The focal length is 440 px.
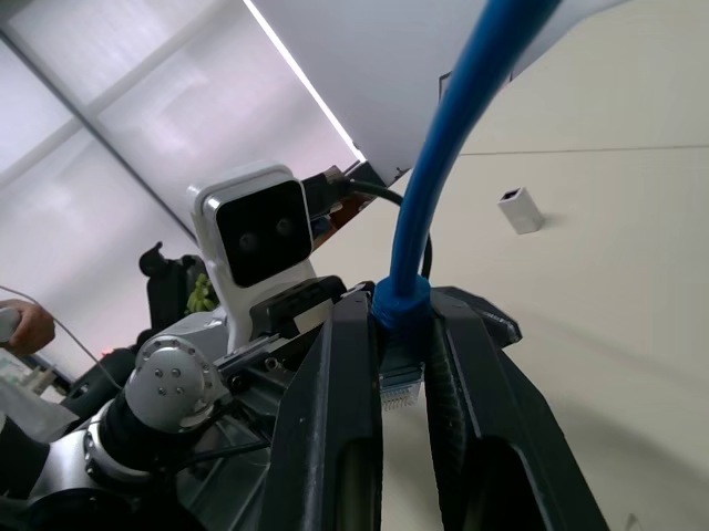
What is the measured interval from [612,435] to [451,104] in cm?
19.2

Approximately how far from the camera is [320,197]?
0.215 meters

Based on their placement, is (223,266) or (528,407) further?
(223,266)

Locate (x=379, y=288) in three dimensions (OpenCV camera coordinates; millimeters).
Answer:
(6, 4, 85)

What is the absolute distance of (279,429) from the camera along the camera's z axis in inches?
2.47

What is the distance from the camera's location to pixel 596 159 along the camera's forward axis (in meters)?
0.370

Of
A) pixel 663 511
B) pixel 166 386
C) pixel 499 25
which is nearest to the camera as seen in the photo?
pixel 499 25

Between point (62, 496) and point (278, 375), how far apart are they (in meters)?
0.207

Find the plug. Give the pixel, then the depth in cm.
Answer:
(401, 377), 9.3 cm

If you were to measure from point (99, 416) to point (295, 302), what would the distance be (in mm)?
202

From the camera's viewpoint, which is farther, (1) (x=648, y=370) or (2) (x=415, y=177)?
(1) (x=648, y=370)

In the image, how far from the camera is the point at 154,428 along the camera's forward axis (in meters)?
0.268

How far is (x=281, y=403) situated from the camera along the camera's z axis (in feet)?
0.218

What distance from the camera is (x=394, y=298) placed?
0.082m

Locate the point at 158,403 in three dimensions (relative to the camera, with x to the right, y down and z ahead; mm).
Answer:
(-112, 81, 256)

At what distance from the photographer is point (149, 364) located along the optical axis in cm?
25.0

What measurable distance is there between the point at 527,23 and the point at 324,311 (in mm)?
145

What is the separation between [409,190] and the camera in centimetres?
6.8
